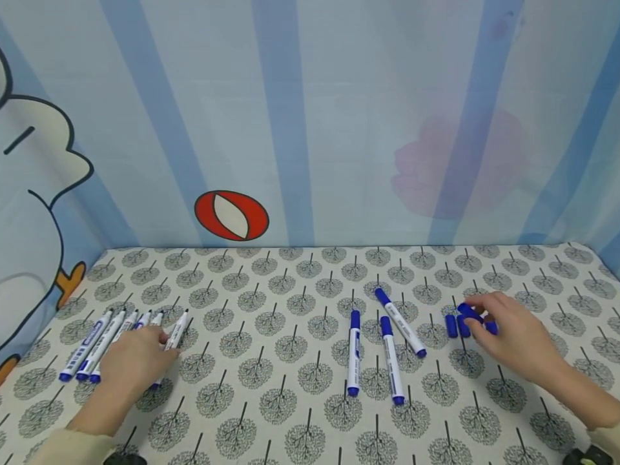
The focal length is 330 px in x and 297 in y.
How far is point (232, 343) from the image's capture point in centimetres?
53.2

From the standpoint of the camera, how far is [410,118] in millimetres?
495

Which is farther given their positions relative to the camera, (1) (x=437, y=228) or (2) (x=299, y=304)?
(1) (x=437, y=228)

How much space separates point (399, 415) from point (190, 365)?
1.005 ft

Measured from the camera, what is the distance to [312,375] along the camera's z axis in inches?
18.97

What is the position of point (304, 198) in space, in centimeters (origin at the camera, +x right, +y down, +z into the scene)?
(-0.9, -6.9, 61.7)

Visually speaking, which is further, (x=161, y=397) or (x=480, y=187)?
(x=480, y=187)

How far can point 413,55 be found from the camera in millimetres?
434

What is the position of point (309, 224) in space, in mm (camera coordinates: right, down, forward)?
(-1, -16, 662)

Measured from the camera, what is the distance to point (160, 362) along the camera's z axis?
443 millimetres

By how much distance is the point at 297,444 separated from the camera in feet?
1.366

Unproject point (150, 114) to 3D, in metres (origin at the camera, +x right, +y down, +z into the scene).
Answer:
(-0.238, -0.195, 0.518)

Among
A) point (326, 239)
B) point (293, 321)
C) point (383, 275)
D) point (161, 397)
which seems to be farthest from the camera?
point (326, 239)

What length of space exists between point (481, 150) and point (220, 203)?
0.468m

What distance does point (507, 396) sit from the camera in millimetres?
436

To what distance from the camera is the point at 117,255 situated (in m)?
0.700

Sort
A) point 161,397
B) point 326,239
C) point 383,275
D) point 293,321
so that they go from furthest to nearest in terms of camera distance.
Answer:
point 326,239 > point 383,275 > point 293,321 > point 161,397

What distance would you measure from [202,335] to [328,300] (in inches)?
8.38

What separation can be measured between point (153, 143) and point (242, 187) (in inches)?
6.13

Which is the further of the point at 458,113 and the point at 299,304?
the point at 299,304

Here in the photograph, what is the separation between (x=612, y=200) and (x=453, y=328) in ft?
1.299

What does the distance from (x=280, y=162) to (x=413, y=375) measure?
16.46 inches

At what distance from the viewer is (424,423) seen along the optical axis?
0.422m
